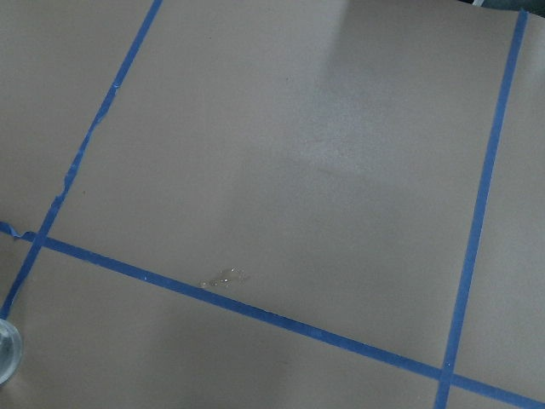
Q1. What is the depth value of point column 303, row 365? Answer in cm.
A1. approx. 35.4 centimetres

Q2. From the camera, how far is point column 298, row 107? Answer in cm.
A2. approx. 42.0 centimetres

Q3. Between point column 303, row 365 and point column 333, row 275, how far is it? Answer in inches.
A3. approx. 3.4 inches

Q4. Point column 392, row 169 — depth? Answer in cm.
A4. approx. 40.2 centimetres

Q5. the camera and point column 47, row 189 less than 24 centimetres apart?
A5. no

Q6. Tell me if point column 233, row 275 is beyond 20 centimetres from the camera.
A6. yes

